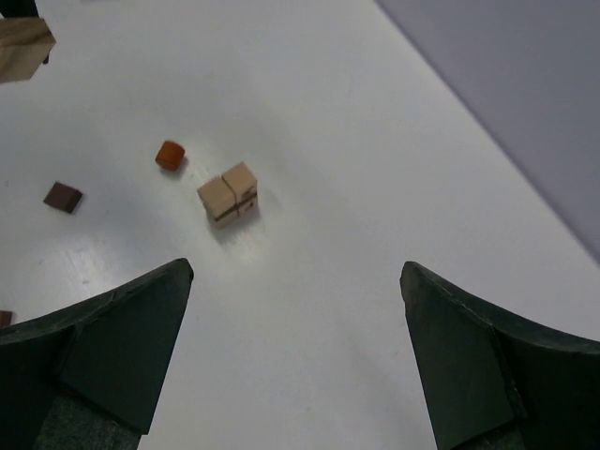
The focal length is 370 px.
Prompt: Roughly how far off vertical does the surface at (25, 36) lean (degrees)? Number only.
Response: 81

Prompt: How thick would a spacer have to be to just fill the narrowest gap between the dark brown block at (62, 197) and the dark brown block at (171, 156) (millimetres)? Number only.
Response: 99

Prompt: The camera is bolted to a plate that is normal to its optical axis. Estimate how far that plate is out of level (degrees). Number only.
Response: 19

